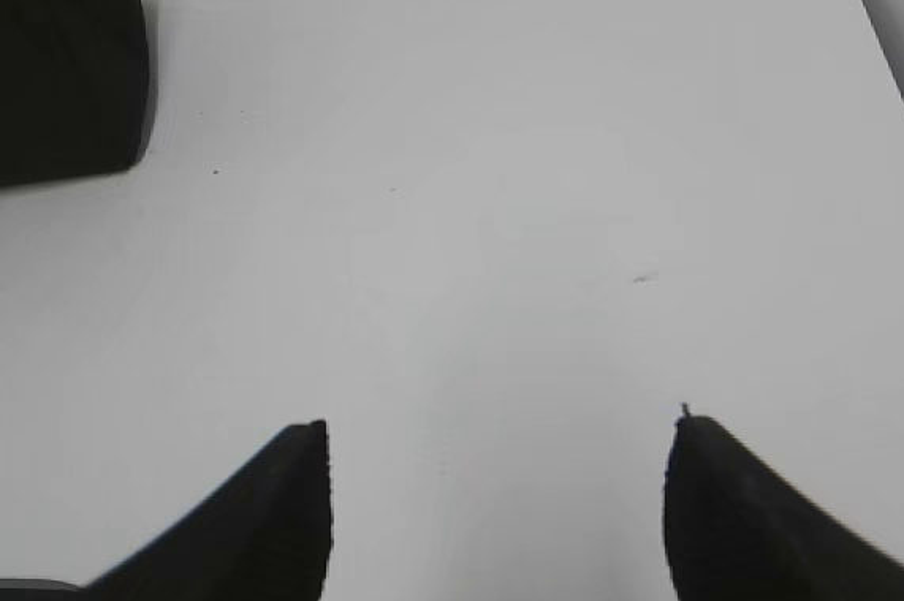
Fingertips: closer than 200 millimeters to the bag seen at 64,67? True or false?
False
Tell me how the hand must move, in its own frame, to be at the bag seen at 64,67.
Left by 204 millimeters / up by 29 millimeters / forward by 298 millimeters
